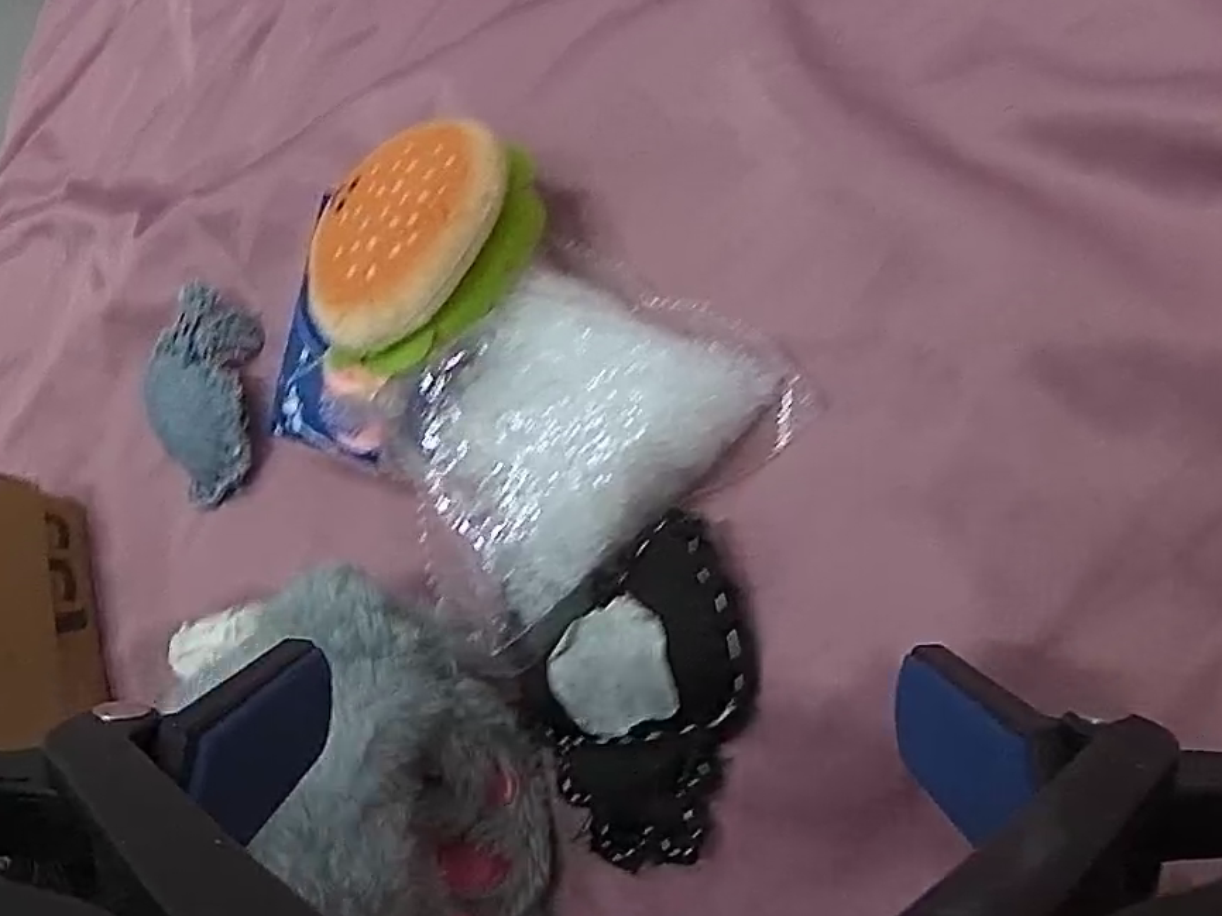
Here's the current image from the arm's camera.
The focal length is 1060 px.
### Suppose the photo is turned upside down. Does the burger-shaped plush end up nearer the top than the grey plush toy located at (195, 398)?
No.

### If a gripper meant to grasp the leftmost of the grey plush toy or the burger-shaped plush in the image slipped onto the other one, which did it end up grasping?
The burger-shaped plush.

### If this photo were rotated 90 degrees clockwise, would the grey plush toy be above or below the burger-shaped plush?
Above.

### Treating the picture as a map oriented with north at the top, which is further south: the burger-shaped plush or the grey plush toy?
The grey plush toy.

